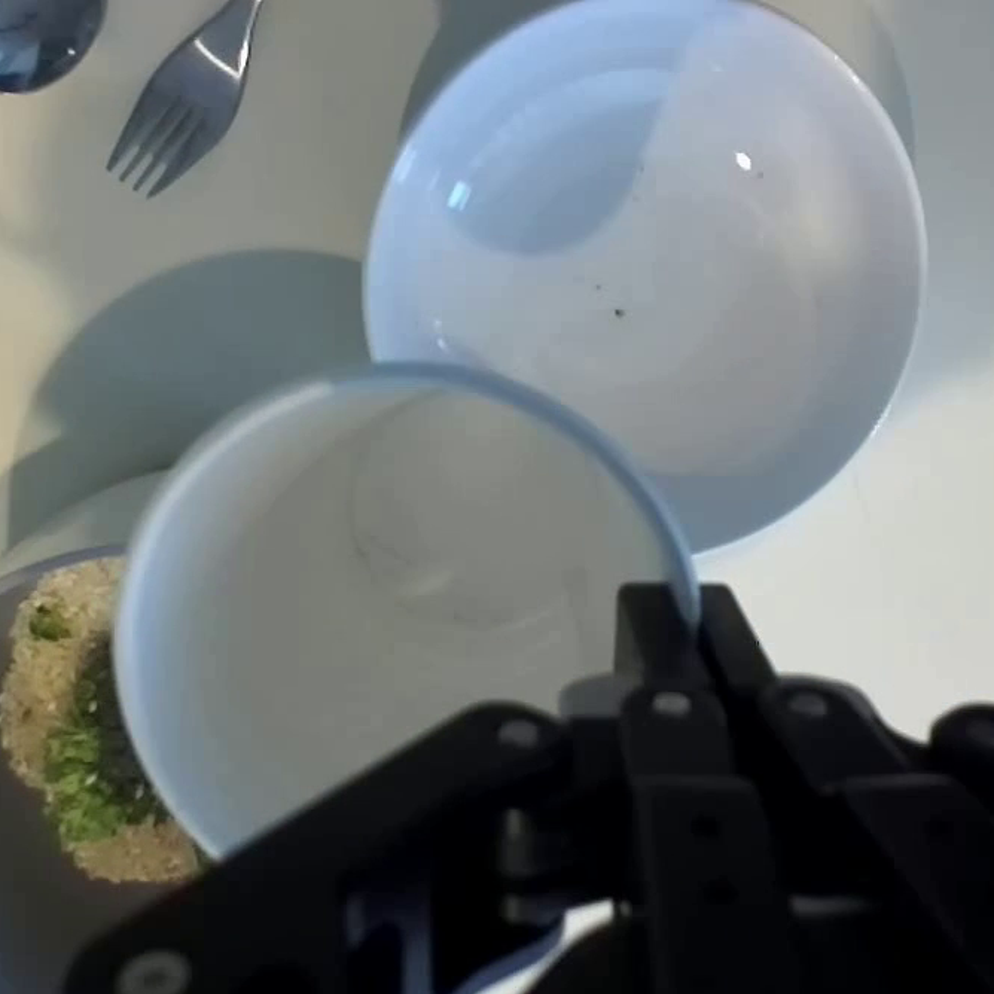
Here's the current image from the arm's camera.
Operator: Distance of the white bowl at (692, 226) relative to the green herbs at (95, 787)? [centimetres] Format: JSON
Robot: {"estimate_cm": 28}
